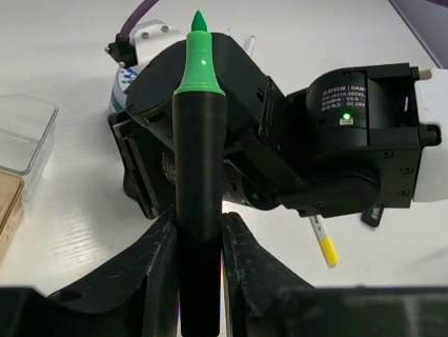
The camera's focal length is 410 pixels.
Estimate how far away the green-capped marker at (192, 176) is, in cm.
11.8
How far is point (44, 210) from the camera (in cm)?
39.6
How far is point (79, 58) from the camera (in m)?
0.497
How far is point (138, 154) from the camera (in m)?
0.325
